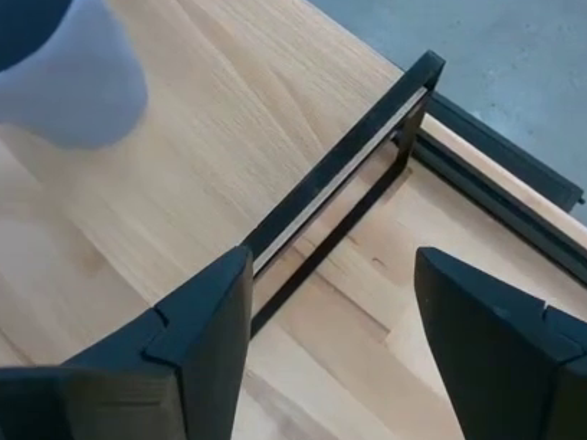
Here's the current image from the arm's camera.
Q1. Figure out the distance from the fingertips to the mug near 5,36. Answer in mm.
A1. Approximately 238 mm.

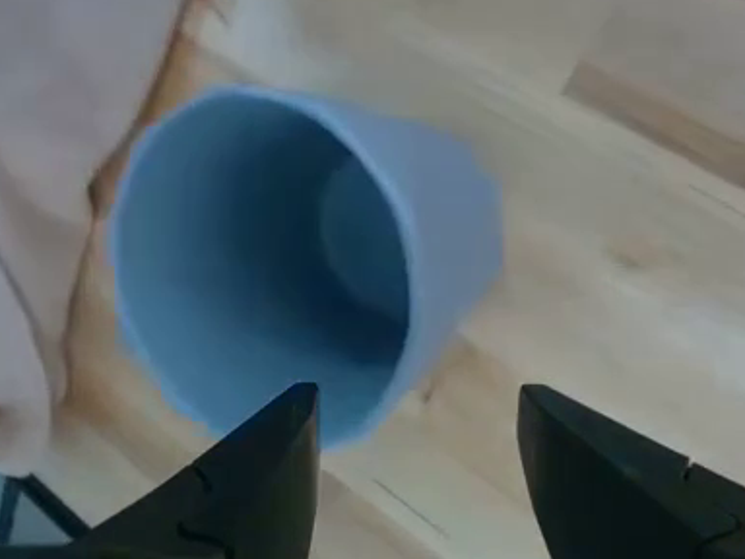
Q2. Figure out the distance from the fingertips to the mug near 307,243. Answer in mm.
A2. Approximately 134 mm.

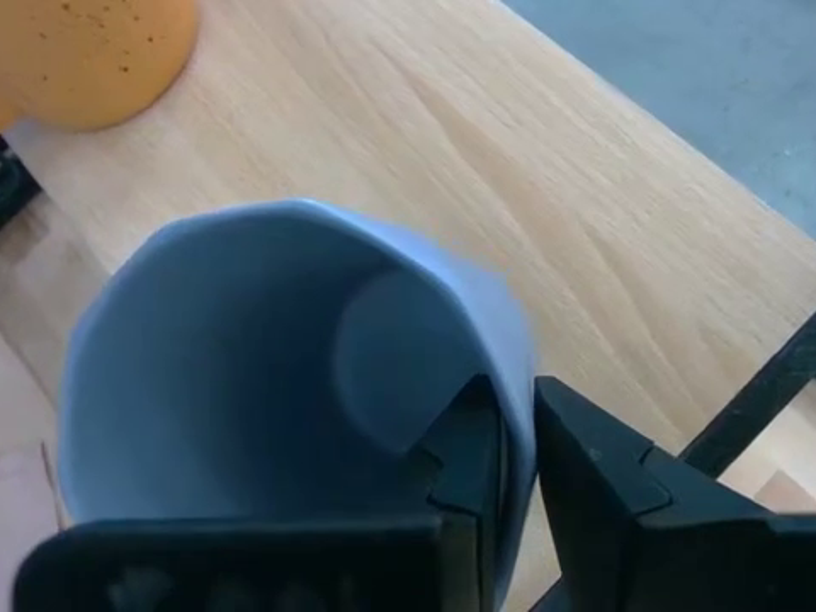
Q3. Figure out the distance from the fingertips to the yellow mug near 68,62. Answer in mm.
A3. Approximately 224 mm.

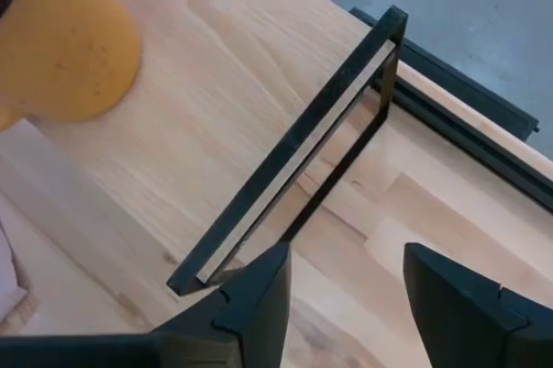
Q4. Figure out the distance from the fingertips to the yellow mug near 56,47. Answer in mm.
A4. Approximately 189 mm.

